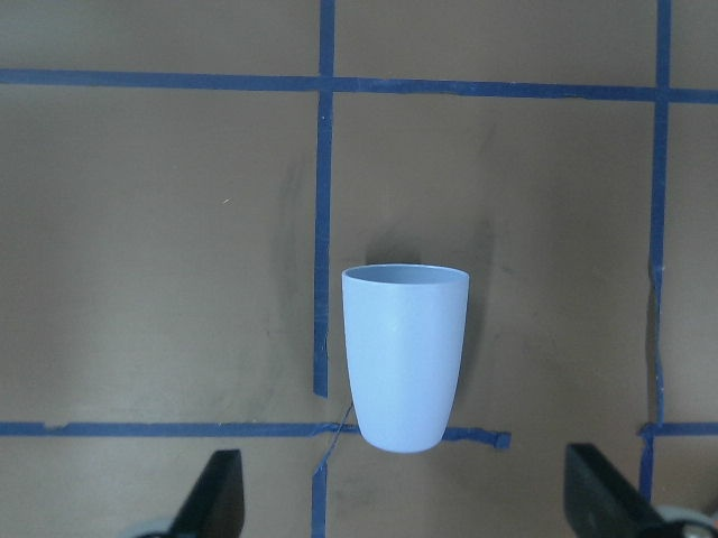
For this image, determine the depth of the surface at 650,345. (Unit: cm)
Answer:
37.2 cm
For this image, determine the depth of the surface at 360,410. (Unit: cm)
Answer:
31.8 cm
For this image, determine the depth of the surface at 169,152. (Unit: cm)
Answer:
35.0 cm
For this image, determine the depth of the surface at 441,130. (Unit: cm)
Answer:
35.7 cm
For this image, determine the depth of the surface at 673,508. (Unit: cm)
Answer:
38.1 cm
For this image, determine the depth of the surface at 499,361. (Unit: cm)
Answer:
36.9 cm
